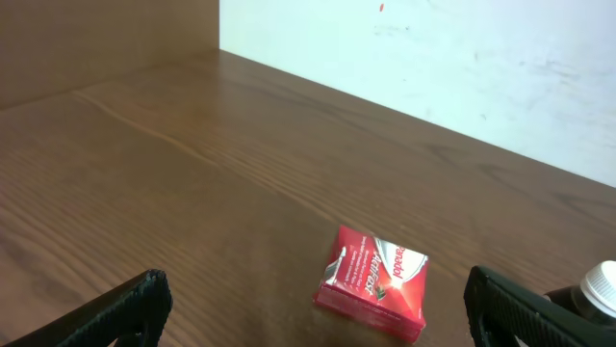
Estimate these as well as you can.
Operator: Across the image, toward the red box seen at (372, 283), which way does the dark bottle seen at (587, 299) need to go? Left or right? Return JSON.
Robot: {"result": "left"}
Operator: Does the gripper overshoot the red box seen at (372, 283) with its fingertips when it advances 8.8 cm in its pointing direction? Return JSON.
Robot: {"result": false}
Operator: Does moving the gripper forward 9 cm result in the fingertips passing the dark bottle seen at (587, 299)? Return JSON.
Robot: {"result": true}
